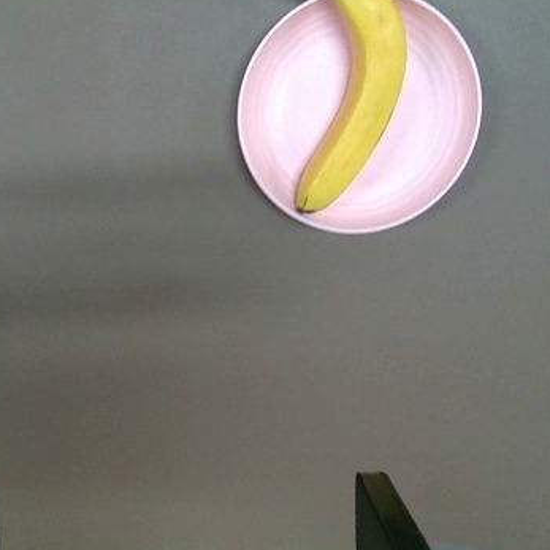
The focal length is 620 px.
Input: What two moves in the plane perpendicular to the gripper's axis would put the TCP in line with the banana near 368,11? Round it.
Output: 13 cm to the right, then 21 cm up
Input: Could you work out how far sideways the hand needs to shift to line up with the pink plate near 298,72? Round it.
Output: 8 cm to the right
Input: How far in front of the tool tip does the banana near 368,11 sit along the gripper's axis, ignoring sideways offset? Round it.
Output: 32 cm
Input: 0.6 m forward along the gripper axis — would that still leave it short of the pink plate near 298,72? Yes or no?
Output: no
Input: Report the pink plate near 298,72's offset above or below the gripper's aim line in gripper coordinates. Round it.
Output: 18 cm up
